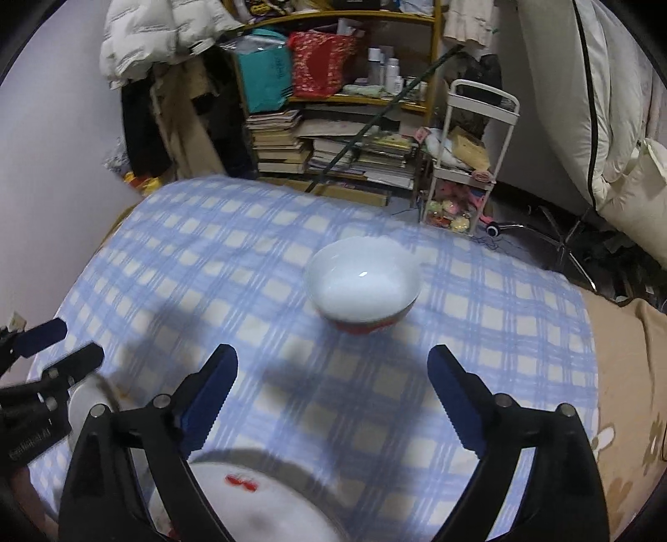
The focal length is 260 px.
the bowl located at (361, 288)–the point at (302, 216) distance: 0.14 meters.
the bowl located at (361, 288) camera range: 0.28 meters.
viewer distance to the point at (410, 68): 0.68 meters.
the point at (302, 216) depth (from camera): 0.35 meters.
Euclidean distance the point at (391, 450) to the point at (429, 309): 0.15 meters.
